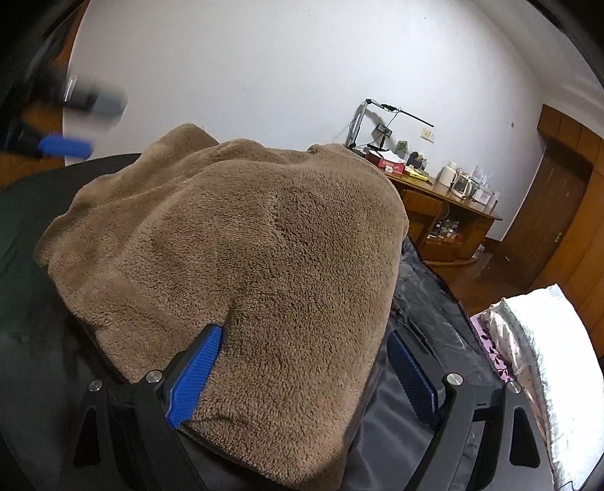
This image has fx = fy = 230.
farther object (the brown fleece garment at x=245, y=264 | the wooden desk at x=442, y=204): the wooden desk
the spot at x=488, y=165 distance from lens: 1768 mm
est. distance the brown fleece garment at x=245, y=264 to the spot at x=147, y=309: 57 mm
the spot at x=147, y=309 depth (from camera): 96 mm
